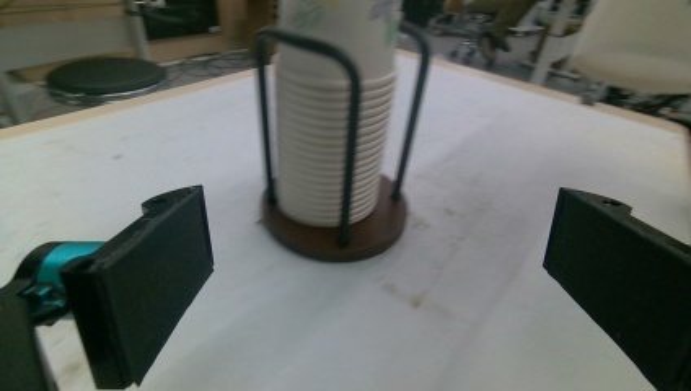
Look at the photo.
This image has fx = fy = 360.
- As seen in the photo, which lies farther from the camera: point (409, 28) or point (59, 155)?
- Point (59, 155)
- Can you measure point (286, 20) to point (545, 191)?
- 268 millimetres
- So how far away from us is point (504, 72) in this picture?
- 2717 millimetres
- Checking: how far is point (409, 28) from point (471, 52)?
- 3211 millimetres
